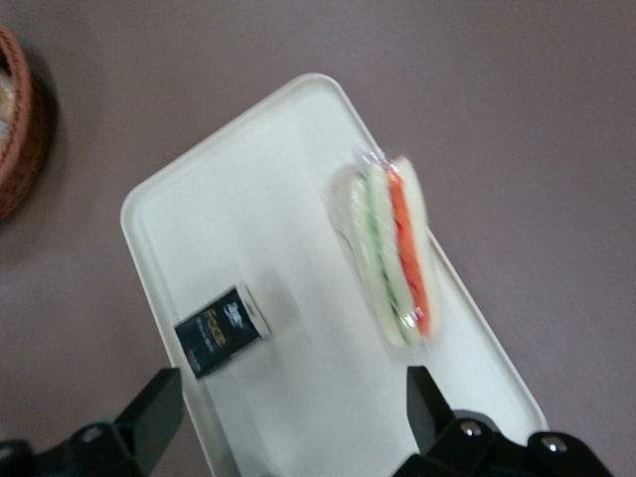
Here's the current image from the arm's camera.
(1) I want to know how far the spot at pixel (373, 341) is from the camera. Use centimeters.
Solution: I'd estimate 32.4 cm.
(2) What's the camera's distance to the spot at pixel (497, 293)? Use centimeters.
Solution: Somewhere near 30.7 cm.
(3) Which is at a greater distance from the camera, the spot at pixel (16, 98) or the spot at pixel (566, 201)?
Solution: The spot at pixel (16, 98) is the more distant one.
